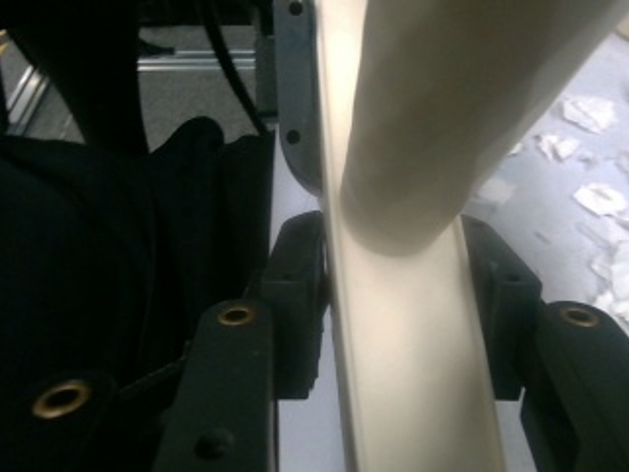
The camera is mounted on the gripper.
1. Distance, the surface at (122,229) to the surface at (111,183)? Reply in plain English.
Measured in 3D, the distance from the surface at (122,229) to the surface at (111,183) is 4.6 cm.
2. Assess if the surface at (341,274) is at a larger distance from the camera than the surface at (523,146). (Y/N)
N
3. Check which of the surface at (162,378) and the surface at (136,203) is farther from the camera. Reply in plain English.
Comparing the surface at (162,378) with the surface at (136,203), the object at greater depth is the surface at (136,203).
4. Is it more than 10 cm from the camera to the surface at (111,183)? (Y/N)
Y
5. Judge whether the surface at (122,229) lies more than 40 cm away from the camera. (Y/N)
N
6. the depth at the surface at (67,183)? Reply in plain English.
Looking through the camera, the surface at (67,183) is about 28.7 cm away.
